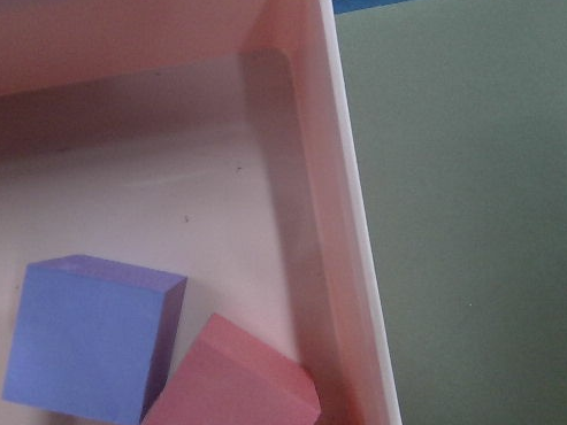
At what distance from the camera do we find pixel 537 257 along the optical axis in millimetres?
293

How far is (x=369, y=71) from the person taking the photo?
0.967 ft

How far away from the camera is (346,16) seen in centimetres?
29.5

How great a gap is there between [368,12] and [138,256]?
0.185 metres

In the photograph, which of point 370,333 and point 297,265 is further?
point 297,265

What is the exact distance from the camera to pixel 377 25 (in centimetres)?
29.5

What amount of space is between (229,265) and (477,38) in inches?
7.28

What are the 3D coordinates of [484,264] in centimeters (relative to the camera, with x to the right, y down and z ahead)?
(11.0, 2.9, 29.3)

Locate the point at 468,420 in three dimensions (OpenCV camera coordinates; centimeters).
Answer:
(10.1, 11.4, 29.0)

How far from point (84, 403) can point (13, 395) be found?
0.103ft

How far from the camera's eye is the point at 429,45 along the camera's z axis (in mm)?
295

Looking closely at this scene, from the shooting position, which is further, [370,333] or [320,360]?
[320,360]

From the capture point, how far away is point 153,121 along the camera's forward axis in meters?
0.292

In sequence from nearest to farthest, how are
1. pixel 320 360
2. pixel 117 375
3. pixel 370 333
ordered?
pixel 370 333
pixel 117 375
pixel 320 360

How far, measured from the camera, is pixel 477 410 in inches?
11.42

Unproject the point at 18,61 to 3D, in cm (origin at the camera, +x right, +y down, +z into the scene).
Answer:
(-12.8, -7.3, 25.5)

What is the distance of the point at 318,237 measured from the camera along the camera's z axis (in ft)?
0.953

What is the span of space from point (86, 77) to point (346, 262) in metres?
0.176

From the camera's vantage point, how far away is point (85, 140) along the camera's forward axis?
291 millimetres

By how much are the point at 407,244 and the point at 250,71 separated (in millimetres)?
128

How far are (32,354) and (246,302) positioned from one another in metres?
0.109

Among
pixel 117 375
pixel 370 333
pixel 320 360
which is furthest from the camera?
pixel 320 360
